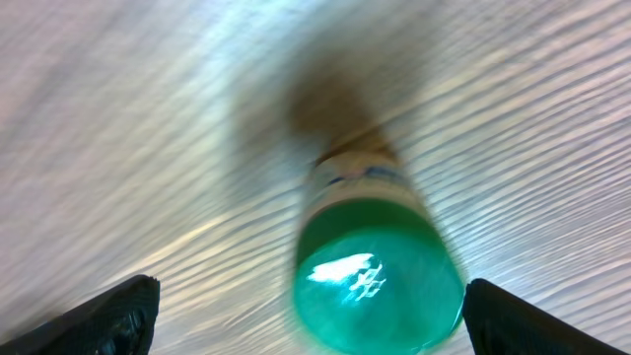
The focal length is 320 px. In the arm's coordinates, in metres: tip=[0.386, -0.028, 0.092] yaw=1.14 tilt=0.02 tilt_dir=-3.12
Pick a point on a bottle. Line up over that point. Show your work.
Bottle: pixel (378, 291)
Going straight down, the gripper lands at: (312, 261)
Gap right in the picture ≈ 0.023 m
Gap up in the picture ≈ -0.009 m
Picture right, in the arm's axes = (cos(yaw), sin(yaw)) = (cos(1.14), sin(1.14)) = (0.418, 0.909)
Picture up, in the arm's axes = (-sin(yaw), cos(yaw)) = (-0.909, 0.418)
Move = gap right · picture right + gap up · picture up = 0.023 · (0.418, 0.909) + (-0.009) · (-0.909, 0.418) = (0.018, 0.017) m
Goal = tip + move = (0.386, -0.028) + (0.018, 0.017) = (0.404, -0.011) m
Distance to move = √(0.018² + 0.017²) = 0.025 m
Lined up already (within 0.02 m)? 0.025 ≥ 0.02, so no
